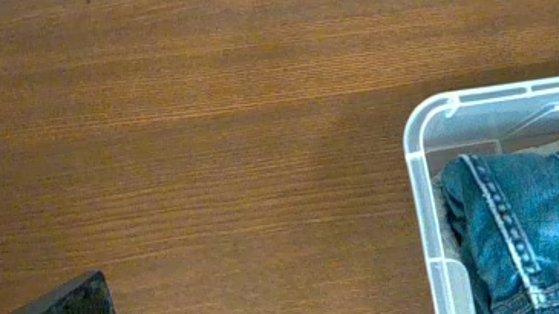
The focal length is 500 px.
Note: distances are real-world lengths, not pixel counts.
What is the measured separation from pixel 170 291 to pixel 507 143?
294 mm

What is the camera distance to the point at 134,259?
1.399ft

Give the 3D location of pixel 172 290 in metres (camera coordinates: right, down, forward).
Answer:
(-0.082, 0.105, 0.419)

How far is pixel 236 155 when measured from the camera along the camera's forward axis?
0.424m

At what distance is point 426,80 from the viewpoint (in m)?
0.407

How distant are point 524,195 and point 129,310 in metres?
0.312

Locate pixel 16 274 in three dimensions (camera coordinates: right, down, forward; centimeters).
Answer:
(-20.6, 9.3, 43.9)

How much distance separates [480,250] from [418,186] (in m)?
0.062

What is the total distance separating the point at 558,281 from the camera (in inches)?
10.73

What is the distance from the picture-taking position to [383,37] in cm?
41.7

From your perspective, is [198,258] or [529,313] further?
[198,258]

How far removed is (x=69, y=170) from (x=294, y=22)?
0.737 ft

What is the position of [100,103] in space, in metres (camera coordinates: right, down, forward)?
(-0.149, -0.046, 0.446)

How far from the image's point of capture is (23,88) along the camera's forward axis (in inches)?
18.03

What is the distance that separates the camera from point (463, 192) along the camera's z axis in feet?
1.006

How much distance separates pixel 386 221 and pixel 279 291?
3.99 inches

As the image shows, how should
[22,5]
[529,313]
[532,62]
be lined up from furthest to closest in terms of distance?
[22,5], [532,62], [529,313]

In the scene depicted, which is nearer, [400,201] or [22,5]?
[400,201]

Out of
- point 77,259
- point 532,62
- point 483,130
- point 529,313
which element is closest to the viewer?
point 529,313

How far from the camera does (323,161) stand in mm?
413

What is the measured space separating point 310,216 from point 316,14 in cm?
17.4

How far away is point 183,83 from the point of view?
438mm

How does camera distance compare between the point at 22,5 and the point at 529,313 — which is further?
the point at 22,5
